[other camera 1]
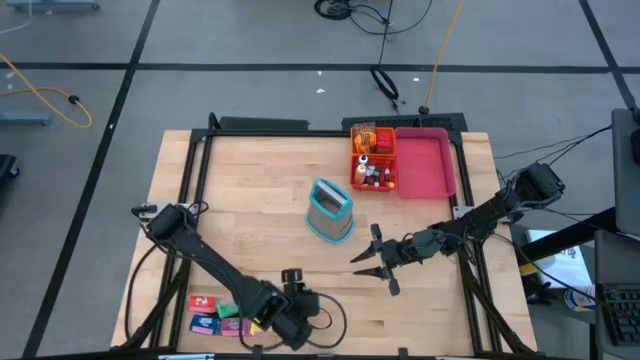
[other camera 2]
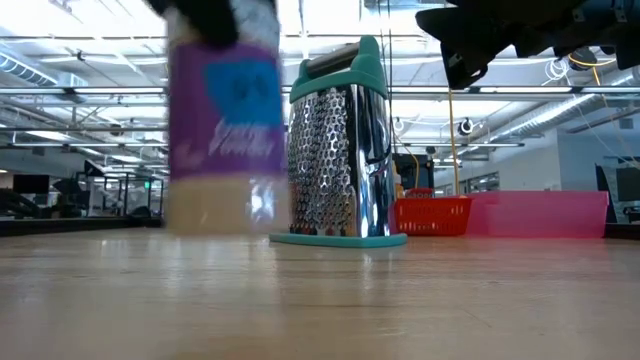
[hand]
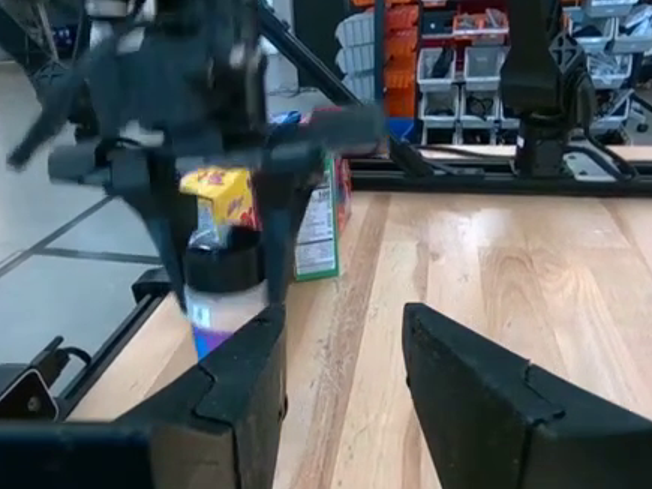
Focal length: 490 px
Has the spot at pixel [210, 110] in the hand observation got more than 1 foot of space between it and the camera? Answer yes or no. No
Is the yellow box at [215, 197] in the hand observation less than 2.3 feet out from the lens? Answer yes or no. Yes
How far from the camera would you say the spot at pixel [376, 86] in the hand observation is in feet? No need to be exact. 8 feet
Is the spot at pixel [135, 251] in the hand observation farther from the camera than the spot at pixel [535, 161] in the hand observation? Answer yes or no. Yes
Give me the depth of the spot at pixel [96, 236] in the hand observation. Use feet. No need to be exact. 8 feet
